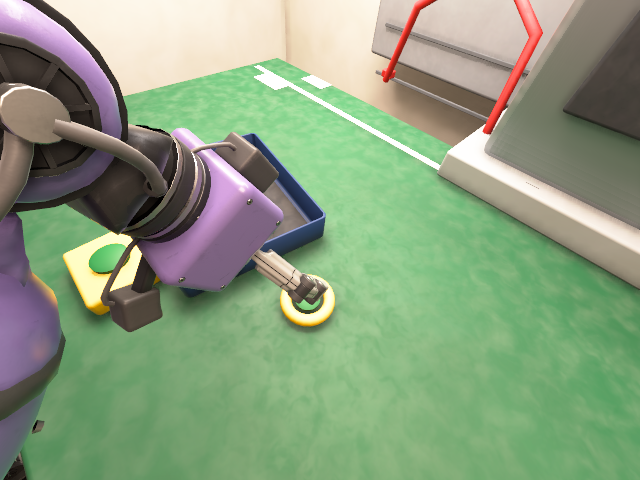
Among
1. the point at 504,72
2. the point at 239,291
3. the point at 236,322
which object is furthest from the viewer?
the point at 504,72

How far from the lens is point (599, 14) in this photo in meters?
0.510

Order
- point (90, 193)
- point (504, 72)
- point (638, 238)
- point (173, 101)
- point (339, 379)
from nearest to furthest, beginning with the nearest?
point (90, 193) → point (339, 379) → point (638, 238) → point (173, 101) → point (504, 72)

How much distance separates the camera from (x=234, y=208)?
0.514 ft

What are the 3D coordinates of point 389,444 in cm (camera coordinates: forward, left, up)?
(42.1, -11.0, -32.3)

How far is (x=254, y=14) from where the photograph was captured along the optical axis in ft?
6.567

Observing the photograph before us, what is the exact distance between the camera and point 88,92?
90mm

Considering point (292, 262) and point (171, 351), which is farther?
point (292, 262)

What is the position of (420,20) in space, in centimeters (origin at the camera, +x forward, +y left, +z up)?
(126.1, -47.5, 103.8)

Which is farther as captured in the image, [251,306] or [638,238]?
[638,238]

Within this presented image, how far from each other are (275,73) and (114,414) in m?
1.360

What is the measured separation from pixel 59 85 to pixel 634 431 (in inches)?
32.01

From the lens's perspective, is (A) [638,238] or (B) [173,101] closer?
(A) [638,238]

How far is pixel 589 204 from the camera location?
67.4 cm

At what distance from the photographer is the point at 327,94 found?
3.814ft

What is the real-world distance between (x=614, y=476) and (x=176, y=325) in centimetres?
76.8

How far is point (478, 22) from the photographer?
1115 millimetres

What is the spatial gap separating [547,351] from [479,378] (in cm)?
16.7

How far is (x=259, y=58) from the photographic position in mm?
2232

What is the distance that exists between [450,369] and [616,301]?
0.464 metres

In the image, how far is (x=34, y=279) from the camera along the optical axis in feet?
0.378

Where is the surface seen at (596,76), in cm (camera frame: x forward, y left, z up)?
(54.0, -56.0, 33.1)

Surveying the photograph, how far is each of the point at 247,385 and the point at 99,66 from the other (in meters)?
0.479
